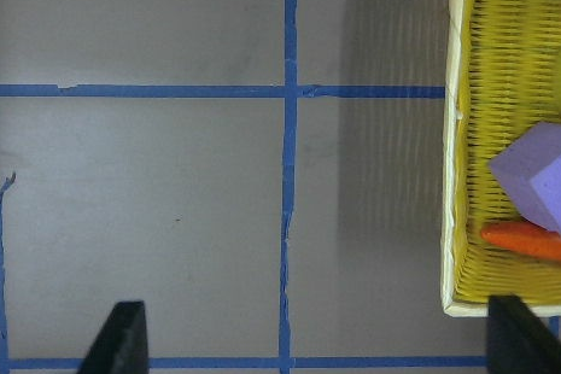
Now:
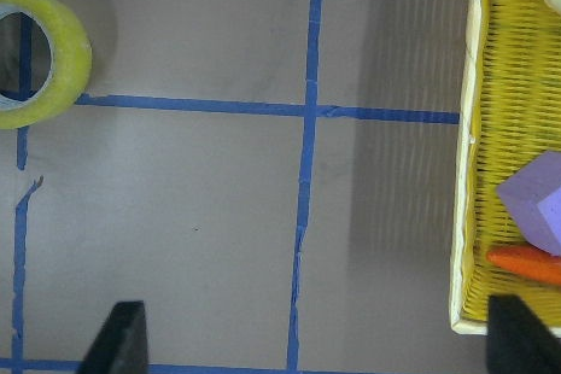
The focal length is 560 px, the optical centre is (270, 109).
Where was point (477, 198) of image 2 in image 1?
[468, 174]
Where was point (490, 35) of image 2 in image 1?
[477, 3]
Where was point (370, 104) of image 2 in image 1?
[354, 81]
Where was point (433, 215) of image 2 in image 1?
[424, 194]
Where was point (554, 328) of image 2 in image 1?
[552, 309]
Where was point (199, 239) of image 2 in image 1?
[182, 229]
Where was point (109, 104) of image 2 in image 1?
[79, 94]
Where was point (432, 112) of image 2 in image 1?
[419, 87]
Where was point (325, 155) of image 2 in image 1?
[308, 136]
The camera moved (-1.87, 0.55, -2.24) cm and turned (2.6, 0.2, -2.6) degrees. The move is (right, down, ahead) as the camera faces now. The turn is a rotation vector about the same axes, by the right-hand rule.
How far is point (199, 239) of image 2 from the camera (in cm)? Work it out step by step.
Same point in image 1: (182, 229)
Lens distortion: small
With the camera's turn undone = (182, 229) rotated by (-2.6, -0.2, 2.6) degrees = (173, 252)
Parallax in x = 173 - 199 = -26 px
Pixels from centre = 173 - 270 = -97 px
Depth = (focal length * move right - pixels from centre * move ahead) / parallax = (560 * (-1.87) - (-97) * (-2.24)) / (-26) = (-1047.2 - 217.28) / (-26) = -1264.48 / (-26) = 48.6 cm
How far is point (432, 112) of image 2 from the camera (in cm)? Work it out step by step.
Same point in image 1: (419, 87)
Lens distortion: small
With the camera's turn undone = (419, 87) rotated by (-2.6, -0.2, 2.6) degrees = (417, 119)
Parallax in x = 417 - 432 = -15 px
Pixels from centre = 417 - 270 = 147 px
Depth = (focal length * move right - pixels from centre * move ahead) / parallax = (560 * (-1.87) - 147 * (-2.24)) / (-15) = (-1047.2 - (-329.28)) / (-15) = -717.92 / (-15) = 47.9 cm
